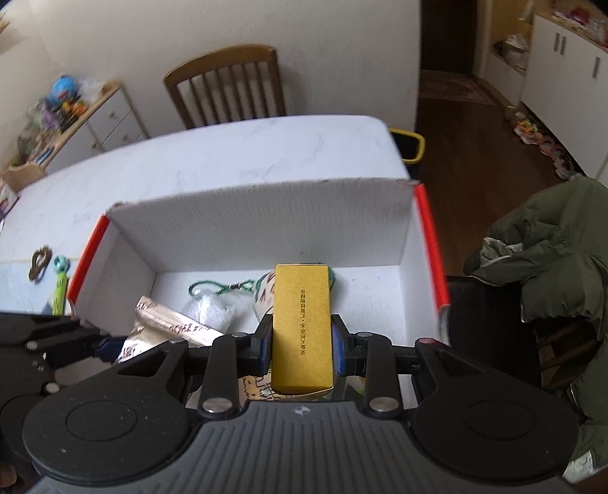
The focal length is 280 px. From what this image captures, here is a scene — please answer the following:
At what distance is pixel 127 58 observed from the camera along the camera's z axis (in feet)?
2.751

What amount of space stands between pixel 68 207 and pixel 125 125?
0.810 m

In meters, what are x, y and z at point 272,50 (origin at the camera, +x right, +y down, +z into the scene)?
(-0.098, -0.683, 0.777)

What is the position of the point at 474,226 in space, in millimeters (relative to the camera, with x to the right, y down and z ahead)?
(823, -127, 1171)

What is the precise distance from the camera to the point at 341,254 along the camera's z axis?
0.857ft

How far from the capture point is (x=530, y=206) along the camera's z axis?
1.378 ft

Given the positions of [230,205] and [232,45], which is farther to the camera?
[232,45]

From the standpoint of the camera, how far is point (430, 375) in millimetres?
67

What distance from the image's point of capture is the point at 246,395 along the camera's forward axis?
0.625 ft

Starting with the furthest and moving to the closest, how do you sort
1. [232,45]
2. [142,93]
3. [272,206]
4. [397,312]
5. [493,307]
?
[142,93] → [232,45] → [493,307] → [397,312] → [272,206]

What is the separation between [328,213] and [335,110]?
1.088 meters

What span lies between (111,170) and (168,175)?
0.640 ft

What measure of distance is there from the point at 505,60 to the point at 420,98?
95.0 centimetres

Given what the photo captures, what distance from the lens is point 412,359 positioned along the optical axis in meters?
0.084

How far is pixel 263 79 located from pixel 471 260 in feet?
3.123

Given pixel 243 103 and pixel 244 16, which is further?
pixel 243 103

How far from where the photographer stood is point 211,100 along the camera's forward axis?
978 mm

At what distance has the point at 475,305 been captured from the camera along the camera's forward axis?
0.524 meters

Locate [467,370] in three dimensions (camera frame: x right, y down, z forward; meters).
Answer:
(0.050, 0.035, 0.070)

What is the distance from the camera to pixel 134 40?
773 millimetres

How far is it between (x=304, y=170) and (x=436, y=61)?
2720mm

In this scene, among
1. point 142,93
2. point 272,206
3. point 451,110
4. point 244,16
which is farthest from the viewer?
point 451,110

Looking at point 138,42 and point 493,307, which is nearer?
point 493,307
